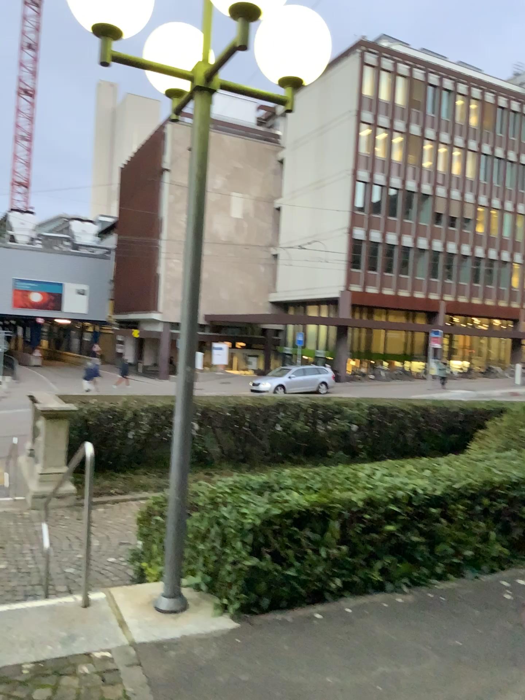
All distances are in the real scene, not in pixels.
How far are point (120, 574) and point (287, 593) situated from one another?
3.85ft

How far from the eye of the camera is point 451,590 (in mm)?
4125

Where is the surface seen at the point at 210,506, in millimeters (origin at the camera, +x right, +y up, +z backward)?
(-368, -1183, -4211)

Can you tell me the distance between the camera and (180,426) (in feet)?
11.4

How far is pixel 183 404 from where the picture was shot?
350 cm

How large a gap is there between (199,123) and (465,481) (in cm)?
328

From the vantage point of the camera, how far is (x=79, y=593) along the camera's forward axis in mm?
3652

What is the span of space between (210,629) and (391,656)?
3.34ft

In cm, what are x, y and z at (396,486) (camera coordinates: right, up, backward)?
(101, -108, -434)

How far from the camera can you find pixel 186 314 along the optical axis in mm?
3422

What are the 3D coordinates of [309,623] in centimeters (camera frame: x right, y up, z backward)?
(29, -169, -349)

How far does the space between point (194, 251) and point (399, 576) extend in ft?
8.69

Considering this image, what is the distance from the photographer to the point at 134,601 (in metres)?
3.58

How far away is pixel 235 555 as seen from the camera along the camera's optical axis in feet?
12.2

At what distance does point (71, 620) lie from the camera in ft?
10.8

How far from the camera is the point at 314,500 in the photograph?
3957mm
